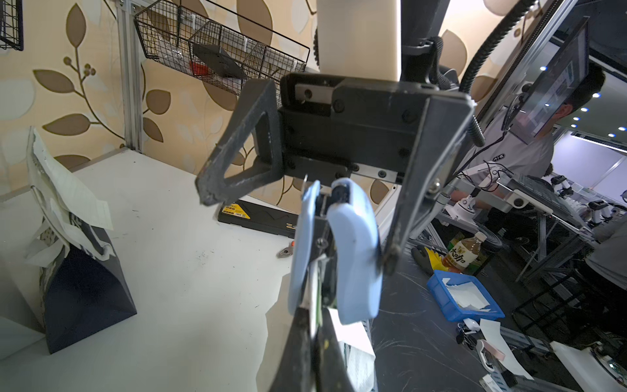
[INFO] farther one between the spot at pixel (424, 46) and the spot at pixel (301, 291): The spot at pixel (424, 46).
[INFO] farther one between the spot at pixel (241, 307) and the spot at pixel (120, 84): The spot at pixel (120, 84).
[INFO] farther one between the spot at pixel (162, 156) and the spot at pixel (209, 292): The spot at pixel (162, 156).
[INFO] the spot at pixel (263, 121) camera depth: 15 centimetres.
